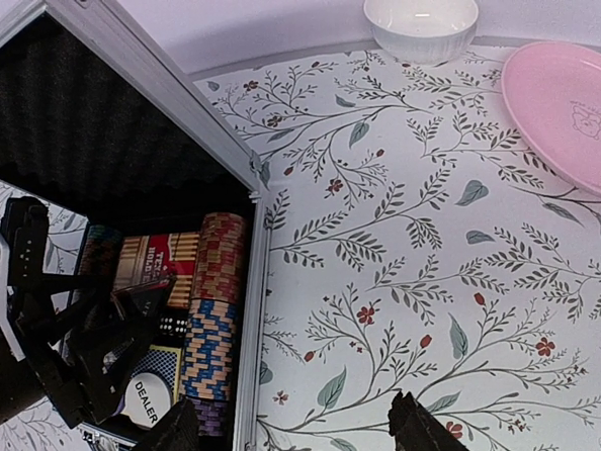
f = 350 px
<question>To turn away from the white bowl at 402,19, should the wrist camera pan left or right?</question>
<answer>left</answer>
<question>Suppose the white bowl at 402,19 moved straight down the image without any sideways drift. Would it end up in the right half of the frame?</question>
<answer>yes</answer>
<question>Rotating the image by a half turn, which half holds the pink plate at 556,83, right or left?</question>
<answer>left</answer>
